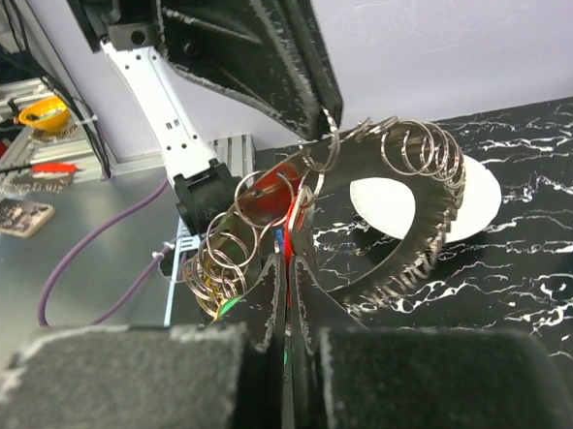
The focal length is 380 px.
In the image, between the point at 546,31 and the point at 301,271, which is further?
the point at 546,31

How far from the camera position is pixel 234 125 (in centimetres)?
78.7

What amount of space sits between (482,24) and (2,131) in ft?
4.34

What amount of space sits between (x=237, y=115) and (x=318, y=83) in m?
0.68

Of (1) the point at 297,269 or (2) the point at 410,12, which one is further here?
(2) the point at 410,12

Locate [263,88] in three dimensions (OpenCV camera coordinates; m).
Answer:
(-0.008, -0.045, 0.137)

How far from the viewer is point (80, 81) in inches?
26.83

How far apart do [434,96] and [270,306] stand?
78.7cm

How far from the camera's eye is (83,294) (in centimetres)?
55.1

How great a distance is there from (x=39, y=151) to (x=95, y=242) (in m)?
0.42

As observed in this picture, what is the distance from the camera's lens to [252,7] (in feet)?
0.39

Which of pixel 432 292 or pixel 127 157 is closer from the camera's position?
pixel 432 292

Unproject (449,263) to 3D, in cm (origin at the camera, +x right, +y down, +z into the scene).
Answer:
(21.5, 6.5, 49.7)

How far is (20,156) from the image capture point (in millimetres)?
882

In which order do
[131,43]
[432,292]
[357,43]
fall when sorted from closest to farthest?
[131,43], [432,292], [357,43]

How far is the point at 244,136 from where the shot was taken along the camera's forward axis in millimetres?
800

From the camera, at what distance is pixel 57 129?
3.026ft

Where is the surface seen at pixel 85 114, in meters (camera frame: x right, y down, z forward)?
(-0.374, -0.186, 0.707)

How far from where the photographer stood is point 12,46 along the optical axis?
0.61m

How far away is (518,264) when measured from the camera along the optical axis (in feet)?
1.57

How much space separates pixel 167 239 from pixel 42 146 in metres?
0.53

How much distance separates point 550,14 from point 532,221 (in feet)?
1.39

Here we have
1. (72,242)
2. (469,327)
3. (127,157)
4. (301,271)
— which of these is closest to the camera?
(301,271)
